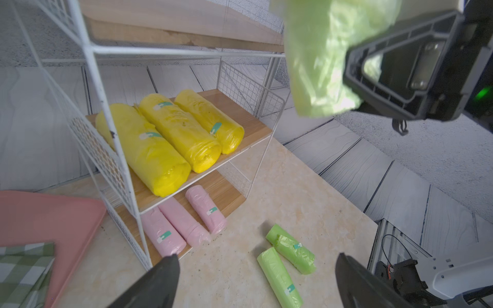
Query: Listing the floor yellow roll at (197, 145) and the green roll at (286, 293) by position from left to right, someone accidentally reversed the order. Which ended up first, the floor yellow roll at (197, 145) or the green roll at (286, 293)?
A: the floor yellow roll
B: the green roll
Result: B
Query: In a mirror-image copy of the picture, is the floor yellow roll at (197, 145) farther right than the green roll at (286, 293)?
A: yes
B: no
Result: A
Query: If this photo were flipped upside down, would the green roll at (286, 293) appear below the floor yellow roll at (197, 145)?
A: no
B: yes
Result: A
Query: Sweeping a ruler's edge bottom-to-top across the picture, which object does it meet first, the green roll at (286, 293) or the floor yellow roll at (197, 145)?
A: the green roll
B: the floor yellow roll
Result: A
